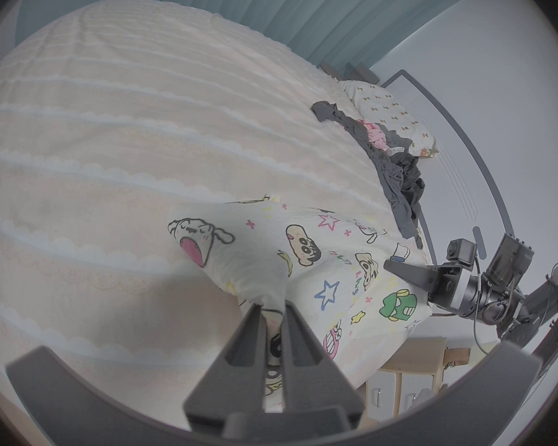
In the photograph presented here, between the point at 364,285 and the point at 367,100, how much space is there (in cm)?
106.8

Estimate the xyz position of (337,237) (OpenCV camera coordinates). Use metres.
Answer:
(0.065, 0.017, 0.181)

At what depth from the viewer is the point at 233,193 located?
18.5cm

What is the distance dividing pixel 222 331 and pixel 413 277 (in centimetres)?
21.1

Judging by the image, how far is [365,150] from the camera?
548 millimetres

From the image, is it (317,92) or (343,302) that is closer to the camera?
(343,302)

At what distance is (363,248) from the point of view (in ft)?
0.588

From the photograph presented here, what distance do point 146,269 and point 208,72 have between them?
1.178ft

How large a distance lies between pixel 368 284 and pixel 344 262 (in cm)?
4.9

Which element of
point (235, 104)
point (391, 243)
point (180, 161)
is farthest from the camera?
point (235, 104)

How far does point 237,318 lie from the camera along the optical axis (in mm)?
141

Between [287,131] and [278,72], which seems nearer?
[287,131]

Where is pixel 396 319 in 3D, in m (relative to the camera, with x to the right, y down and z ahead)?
(0.143, 0.118, 0.160)

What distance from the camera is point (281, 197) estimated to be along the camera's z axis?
22.5 cm

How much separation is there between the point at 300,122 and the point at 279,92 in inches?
4.22

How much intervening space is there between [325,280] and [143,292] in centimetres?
14.6

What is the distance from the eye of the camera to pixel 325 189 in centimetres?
29.4

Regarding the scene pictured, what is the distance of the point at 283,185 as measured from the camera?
0.234m

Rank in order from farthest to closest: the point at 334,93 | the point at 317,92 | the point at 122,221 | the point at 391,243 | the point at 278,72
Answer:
1. the point at 334,93
2. the point at 317,92
3. the point at 278,72
4. the point at 391,243
5. the point at 122,221

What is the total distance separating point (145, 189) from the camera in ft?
0.426

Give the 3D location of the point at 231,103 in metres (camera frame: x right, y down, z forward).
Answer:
(-0.080, -0.203, 0.235)

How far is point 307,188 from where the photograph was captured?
263 millimetres

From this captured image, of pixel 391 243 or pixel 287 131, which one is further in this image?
pixel 287 131
